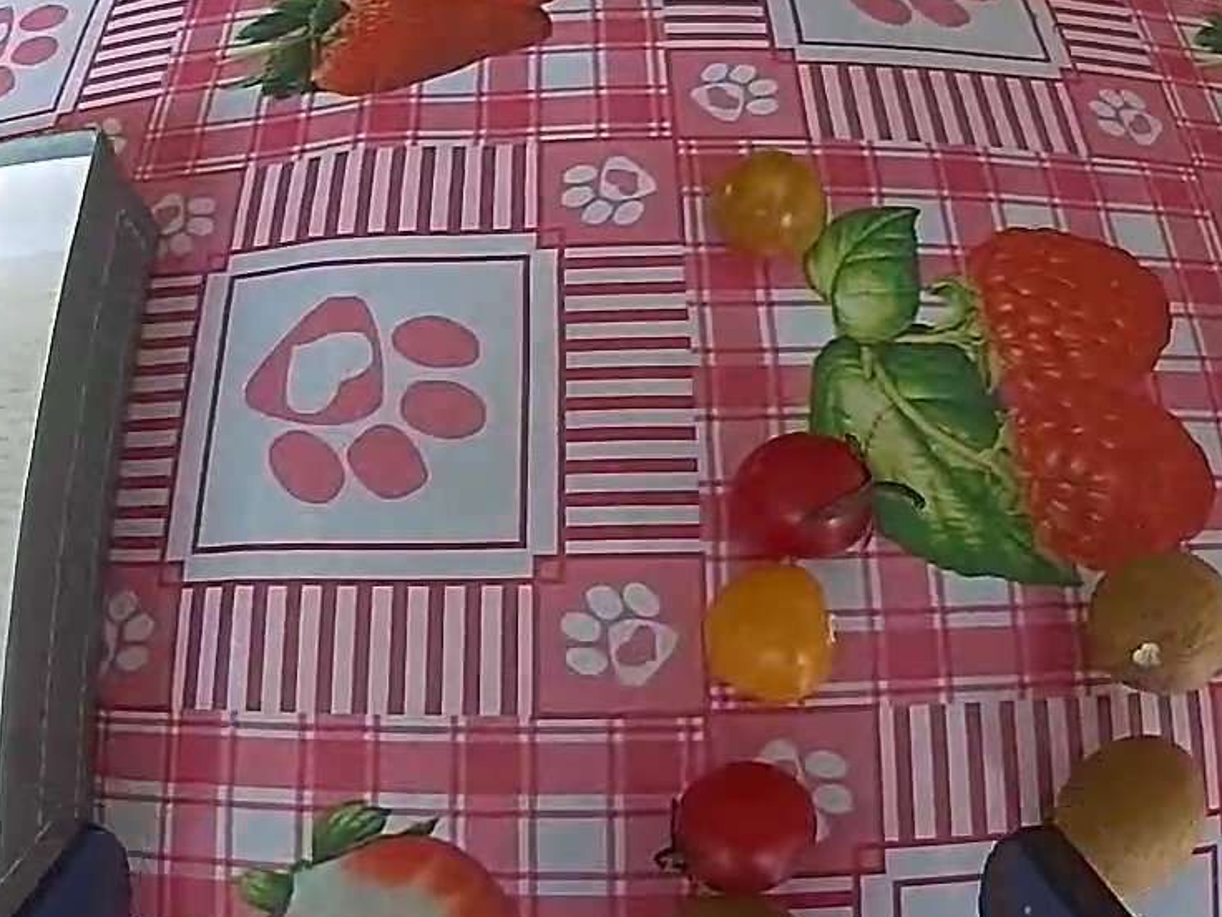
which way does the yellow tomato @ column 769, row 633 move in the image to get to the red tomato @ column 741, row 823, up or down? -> Down
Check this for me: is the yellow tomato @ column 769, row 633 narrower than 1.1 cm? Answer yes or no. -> No
